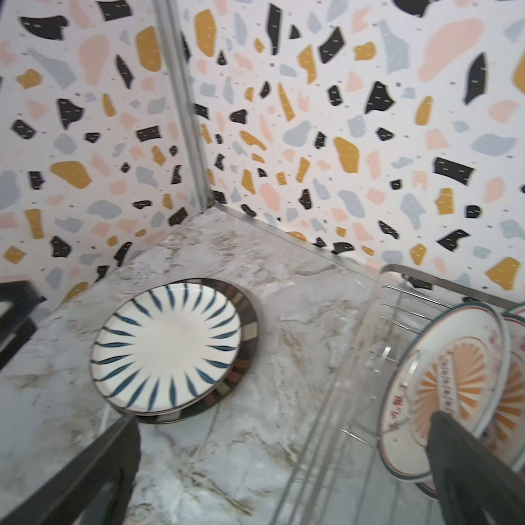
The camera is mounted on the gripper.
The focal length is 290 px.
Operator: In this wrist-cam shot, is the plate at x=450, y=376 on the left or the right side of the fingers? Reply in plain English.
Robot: Should be right.
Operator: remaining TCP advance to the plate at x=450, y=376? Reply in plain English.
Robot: Close to 15.5 centimeters.
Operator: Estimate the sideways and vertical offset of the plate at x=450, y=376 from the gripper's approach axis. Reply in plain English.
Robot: You'd move 16.5 centimeters to the right and 14.1 centimeters down.
